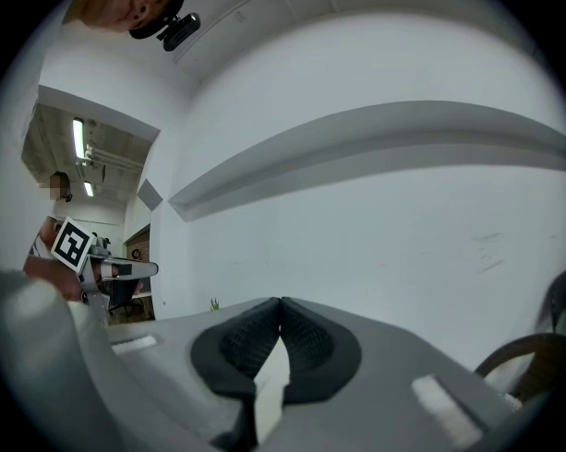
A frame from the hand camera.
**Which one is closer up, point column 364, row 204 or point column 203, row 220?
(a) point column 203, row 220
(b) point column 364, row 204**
(b)

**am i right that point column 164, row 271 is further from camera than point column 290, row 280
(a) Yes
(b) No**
(a)

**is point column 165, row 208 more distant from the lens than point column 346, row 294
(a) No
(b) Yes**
(b)

